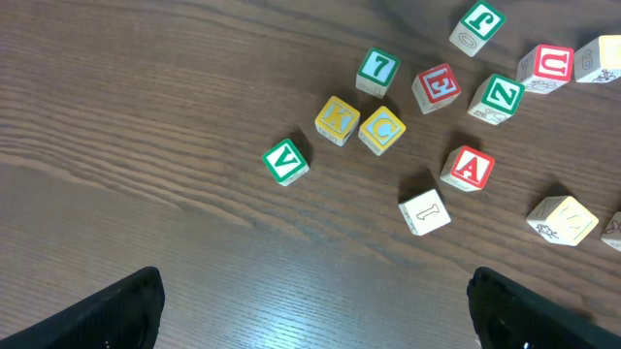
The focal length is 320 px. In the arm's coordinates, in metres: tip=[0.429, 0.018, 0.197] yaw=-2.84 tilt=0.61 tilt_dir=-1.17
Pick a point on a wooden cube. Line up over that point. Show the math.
Wooden cube: pixel (467, 171)
Going straight down, the gripper lands at: (325, 243)
Offset right in the image ≈ 0.119 m
Offset up in the image ≈ 0.063 m
Image right, in the arm's axes = (cos(yaw), sin(yaw)) = (cos(-2.84), sin(-2.84)) = (-0.955, -0.297)
Image up, in the arm's axes = (-sin(yaw), cos(yaw)) = (0.297, -0.955)
Move = offset right × image right + offset up × image up = 0.119 × (-0.955, -0.297) + 0.063 × (0.297, -0.955) = (-0.095, -0.096) m
New position = tip + move = (0.429, 0.018) + (-0.095, -0.096) = (0.334, -0.078) m
Distance to move = √((-0.095)² + (-0.096)²) = 0.135 m
Lined up before the move (within 0.02 m)? 0.135 ≥ 0.02, so no
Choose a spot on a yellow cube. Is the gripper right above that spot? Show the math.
Yellow cube: pixel (382, 129)
Going straight down, the gripper lands at: (325, 243)
Offset right in the image ≈ 0.050 m
Offset up in the image ≈ 0.100 m
Image right, in the arm's axes = (cos(yaw), sin(yaw)) = (cos(-2.84), sin(-2.84)) = (-0.955, -0.297)
Image up, in the arm's axes = (-sin(yaw), cos(yaw)) = (0.297, -0.955)
Move = offset right × image right + offset up × image up = 0.050 × (-0.955, -0.297) + 0.100 × (0.297, -0.955) = (-0.018, -0.110) m
New position = tip + move = (0.429, 0.018) + (-0.018, -0.110) = (0.411, -0.092) m
Distance to move = √((-0.018)² + (-0.110)²) = 0.111 m
Lined up (within 0.02 m)? 0.111 ≥ 0.02, so no
